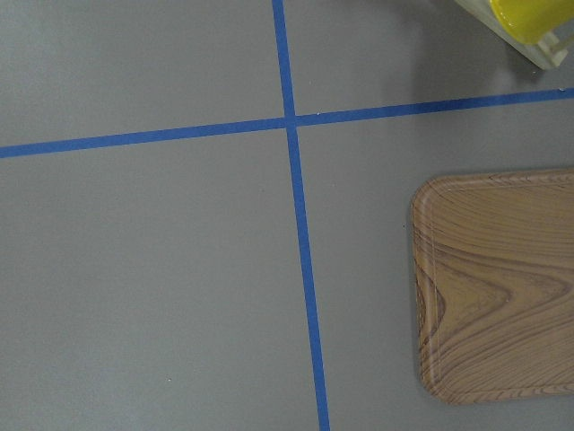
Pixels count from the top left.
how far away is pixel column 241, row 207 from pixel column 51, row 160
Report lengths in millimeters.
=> ~182 mm
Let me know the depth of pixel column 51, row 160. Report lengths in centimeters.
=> ~38.8 cm
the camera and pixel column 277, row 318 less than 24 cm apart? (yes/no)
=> no
